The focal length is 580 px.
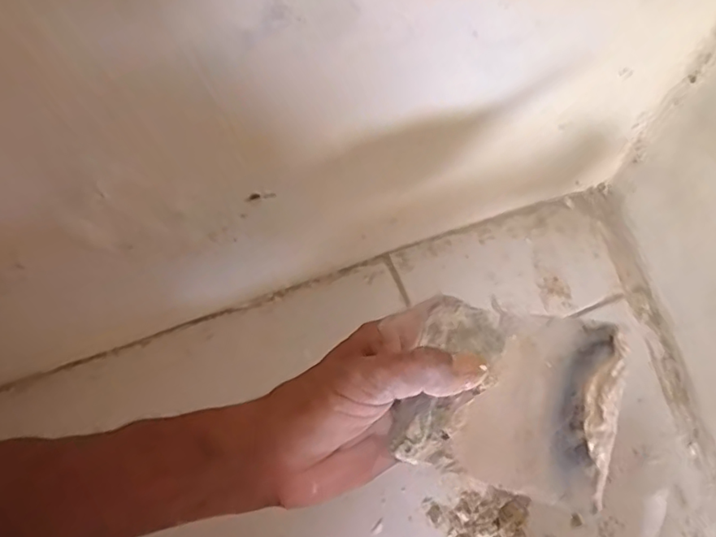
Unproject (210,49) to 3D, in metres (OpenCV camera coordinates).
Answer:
(-0.063, -0.094, 0.256)

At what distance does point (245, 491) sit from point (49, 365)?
1.168ft

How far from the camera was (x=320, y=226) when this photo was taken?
1.526ft

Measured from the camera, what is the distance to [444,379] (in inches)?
10.25

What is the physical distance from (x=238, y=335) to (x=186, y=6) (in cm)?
38.9

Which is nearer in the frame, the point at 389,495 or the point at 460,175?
the point at 460,175

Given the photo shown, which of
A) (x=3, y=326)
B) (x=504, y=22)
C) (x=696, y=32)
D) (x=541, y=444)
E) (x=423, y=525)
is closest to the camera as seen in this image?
(x=541, y=444)

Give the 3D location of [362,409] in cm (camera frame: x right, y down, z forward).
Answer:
(0.2, 6.3, 26.2)

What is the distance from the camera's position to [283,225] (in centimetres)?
43.9

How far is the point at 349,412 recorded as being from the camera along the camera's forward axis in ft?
0.855

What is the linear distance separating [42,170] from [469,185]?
31.4cm

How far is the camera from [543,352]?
0.254 metres

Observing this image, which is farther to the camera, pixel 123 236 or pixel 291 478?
pixel 123 236

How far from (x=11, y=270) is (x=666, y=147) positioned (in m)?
0.485

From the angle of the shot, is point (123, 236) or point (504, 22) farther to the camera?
point (123, 236)

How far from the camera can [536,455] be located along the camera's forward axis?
236 millimetres

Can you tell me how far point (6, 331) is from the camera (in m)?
0.456

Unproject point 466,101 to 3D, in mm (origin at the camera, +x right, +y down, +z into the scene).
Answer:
(68, -105, 358)

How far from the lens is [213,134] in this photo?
0.309 meters

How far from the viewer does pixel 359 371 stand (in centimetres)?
26.4

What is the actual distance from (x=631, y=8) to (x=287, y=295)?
0.382m

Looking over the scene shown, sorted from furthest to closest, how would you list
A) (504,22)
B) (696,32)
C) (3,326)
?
(3,326), (696,32), (504,22)

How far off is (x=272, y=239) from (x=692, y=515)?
43.5 centimetres
